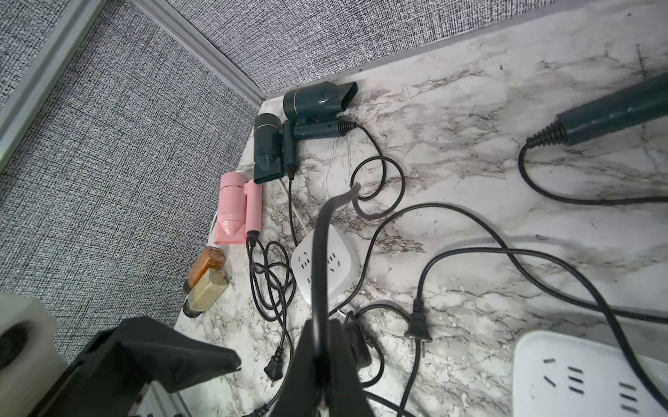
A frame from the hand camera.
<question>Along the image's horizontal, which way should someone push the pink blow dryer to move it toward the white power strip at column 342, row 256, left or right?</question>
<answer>right</answer>
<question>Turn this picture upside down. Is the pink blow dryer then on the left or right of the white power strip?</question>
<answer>right</answer>
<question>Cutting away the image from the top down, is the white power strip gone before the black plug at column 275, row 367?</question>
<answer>yes</answer>
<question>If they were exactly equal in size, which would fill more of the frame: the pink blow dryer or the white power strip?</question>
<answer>the white power strip</answer>
